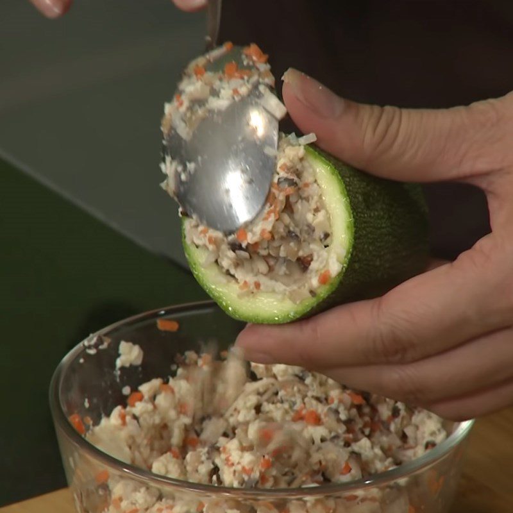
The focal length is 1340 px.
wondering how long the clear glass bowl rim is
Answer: 4.9 inches
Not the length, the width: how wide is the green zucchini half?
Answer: 2.1 inches
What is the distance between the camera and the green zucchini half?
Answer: 17.1 inches
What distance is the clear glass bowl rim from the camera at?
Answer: 16.3 inches
